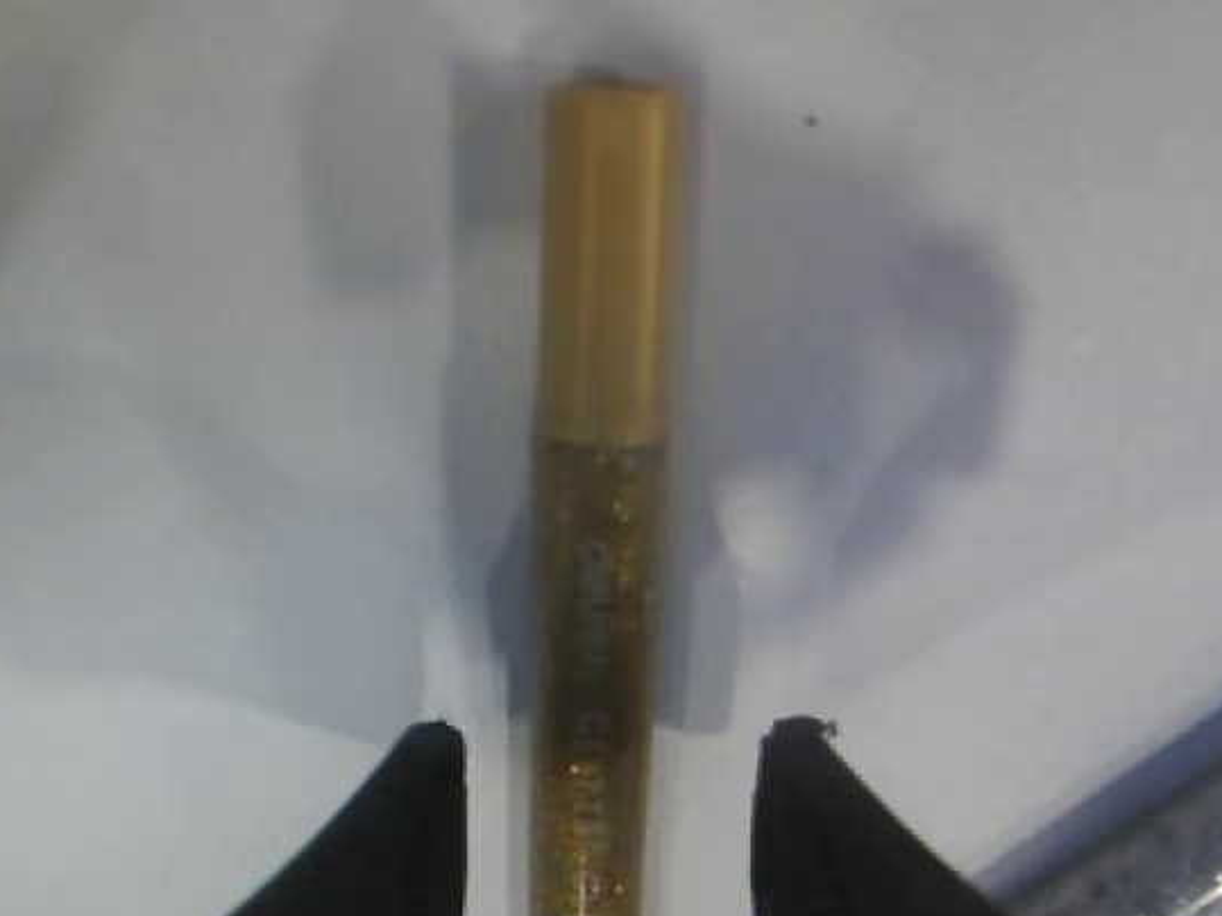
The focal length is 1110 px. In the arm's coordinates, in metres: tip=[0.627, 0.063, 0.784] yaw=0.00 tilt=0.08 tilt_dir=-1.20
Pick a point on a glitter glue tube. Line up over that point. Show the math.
Glitter glue tube: at (599, 463)
Going straight down, the gripper lands at: (613, 787)
Offset right in the picture ≈ -0.002 m
Offset up in the picture ≈ 0.038 m
Picture right, in the arm's axes = (cos(yaw), sin(yaw)) = (cos(0.00), sin(0.00)) = (1.000, 0.000)
Picture up, in the arm's axes = (-sin(yaw), cos(yaw)) = (0.000, 1.000)
Move = offset right * picture right + offset up * picture up = -0.002 * (1.000, 0.000) + 0.038 * (0.000, 1.000) = (-0.002, 0.038) m
New position = tip + move = (0.627, 0.063) + (-0.002, 0.038) = (0.625, 0.101) m
Distance to move = sqrt((-0.002)^2 + 0.038^2) = 0.038 m
Already lined up (within 0.02 m)? 0.038 >= 0.02, so no
